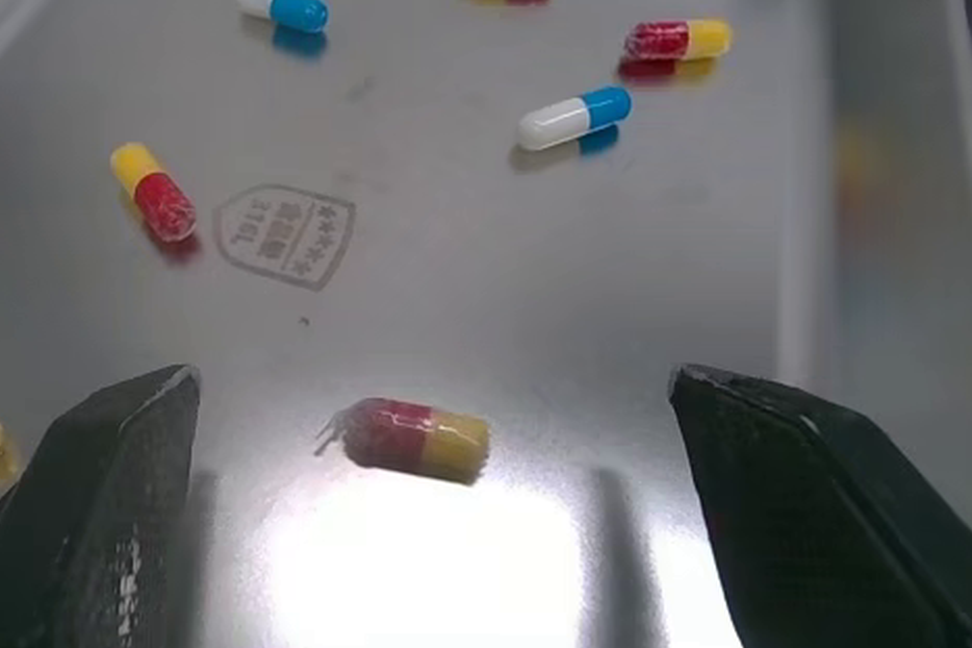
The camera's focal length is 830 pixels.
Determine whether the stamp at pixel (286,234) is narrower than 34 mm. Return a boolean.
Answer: True
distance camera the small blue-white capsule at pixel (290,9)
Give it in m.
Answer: ~0.17 m
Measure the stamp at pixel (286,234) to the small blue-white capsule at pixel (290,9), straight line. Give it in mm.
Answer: ~55 mm
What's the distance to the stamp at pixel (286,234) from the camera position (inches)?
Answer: ~6 in
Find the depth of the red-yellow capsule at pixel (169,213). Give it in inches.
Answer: ~5 in
